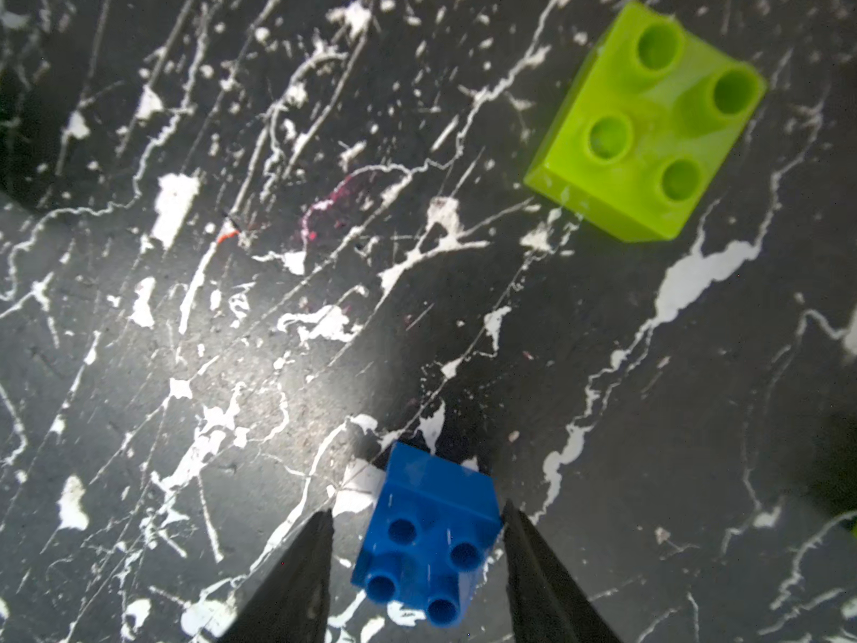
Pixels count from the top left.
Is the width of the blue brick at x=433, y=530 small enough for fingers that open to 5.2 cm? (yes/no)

yes

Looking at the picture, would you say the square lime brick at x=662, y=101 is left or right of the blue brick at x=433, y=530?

right

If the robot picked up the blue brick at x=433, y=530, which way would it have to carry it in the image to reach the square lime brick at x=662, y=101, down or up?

up

